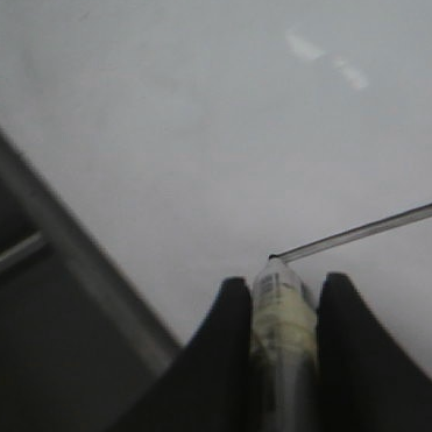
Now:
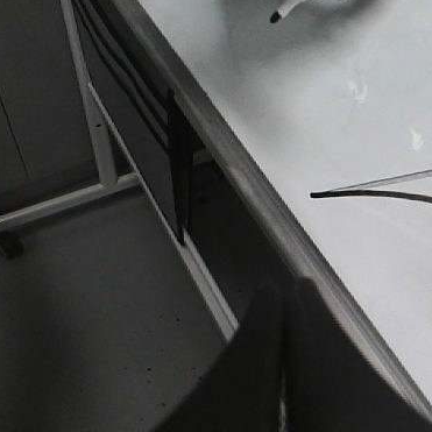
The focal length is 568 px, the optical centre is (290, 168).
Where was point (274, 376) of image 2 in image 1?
on the gripper
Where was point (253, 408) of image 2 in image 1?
on the gripper
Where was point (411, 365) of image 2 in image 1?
out of view
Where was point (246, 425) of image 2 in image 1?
on the gripper
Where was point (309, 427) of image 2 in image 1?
on the gripper
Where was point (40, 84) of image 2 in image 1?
out of view
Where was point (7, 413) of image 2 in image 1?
out of view
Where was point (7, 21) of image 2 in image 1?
out of view
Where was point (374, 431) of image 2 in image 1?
on the gripper
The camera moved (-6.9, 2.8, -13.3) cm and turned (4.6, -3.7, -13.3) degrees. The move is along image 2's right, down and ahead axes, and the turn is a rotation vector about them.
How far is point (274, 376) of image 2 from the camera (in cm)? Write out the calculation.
In image 1: it moves with the camera, so can't triangulate
Depth by eye ≈ 7.9 cm
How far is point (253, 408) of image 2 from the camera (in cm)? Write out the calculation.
In image 1: it moves with the camera, so can't triangulate
Depth by eye ≈ 7.0 cm
